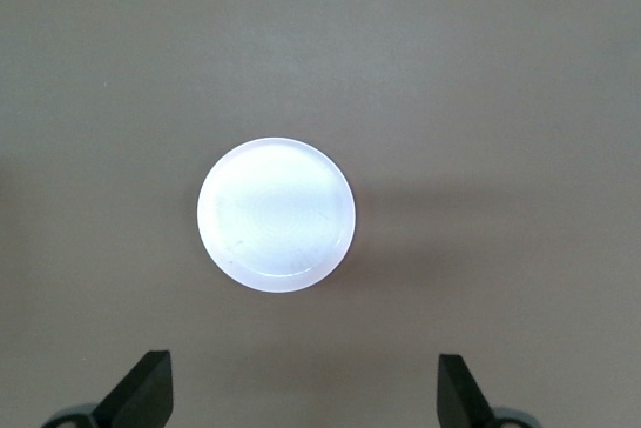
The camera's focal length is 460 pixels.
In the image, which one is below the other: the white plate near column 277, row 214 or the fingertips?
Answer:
the fingertips
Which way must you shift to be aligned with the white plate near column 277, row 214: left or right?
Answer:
left
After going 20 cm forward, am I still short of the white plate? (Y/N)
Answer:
Y
